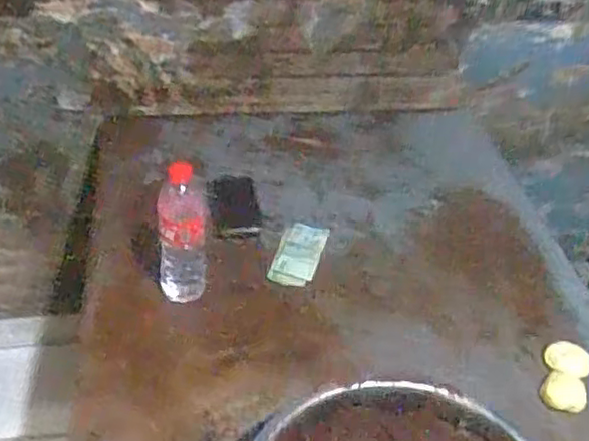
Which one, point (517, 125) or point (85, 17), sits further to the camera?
point (517, 125)

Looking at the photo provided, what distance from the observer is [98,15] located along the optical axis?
1.373 metres

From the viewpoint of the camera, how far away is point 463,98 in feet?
5.593

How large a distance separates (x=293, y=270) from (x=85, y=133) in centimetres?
67.2

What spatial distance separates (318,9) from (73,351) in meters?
1.044

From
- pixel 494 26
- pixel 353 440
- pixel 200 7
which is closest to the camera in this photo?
pixel 353 440

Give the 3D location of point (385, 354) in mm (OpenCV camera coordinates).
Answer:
(145, 212, 1046)

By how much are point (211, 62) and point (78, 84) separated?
306 mm

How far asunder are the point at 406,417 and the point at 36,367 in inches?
49.22

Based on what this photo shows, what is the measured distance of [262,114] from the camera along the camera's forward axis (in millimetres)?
1490

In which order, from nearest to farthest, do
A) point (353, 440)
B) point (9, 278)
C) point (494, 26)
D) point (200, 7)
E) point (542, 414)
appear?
point (353, 440)
point (542, 414)
point (200, 7)
point (494, 26)
point (9, 278)

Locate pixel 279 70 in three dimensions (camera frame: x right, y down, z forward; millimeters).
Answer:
(-33, -331, 1473)

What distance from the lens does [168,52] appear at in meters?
1.415

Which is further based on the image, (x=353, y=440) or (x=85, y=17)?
(x=85, y=17)

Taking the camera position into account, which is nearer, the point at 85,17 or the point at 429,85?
the point at 85,17

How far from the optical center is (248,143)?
140.8cm

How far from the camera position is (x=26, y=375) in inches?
67.65

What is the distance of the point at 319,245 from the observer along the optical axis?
1145mm

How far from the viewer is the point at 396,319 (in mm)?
1061

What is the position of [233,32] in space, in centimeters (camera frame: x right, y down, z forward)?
(-13.0, -40.3, 143.3)

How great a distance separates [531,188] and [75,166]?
128.3cm

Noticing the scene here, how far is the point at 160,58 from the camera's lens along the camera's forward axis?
142.7 cm

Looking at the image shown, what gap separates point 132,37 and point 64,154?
330 millimetres
